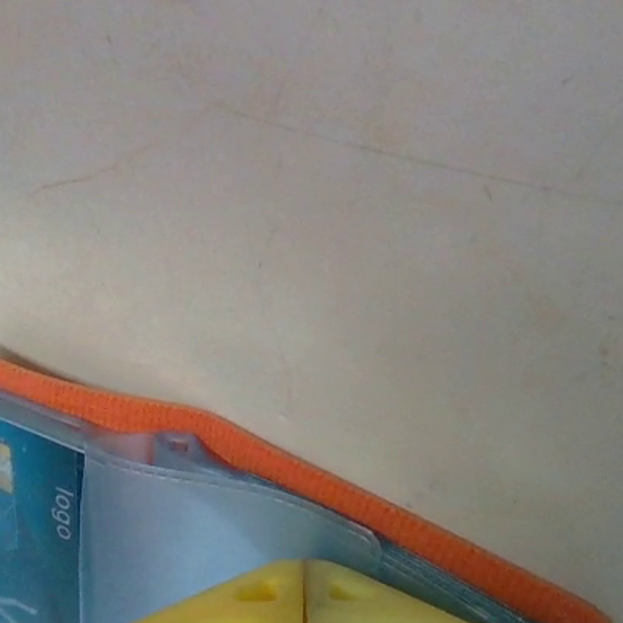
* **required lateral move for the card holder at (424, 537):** Right.
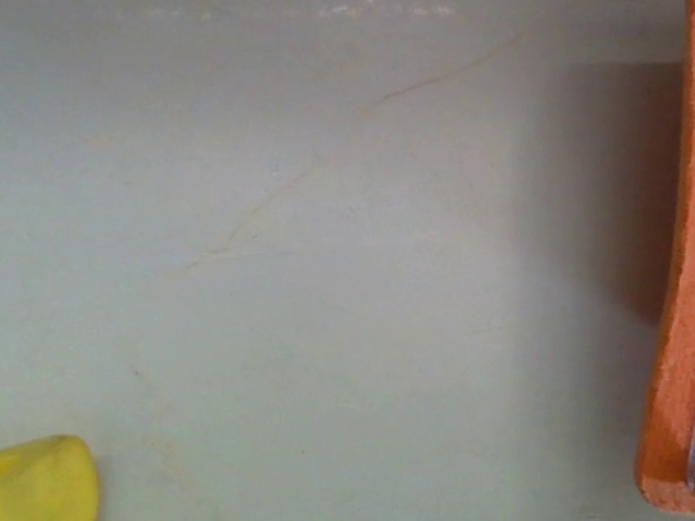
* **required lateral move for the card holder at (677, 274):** Right.
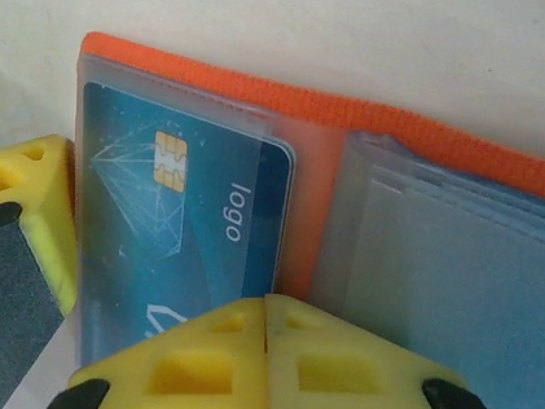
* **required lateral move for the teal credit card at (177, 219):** Left.
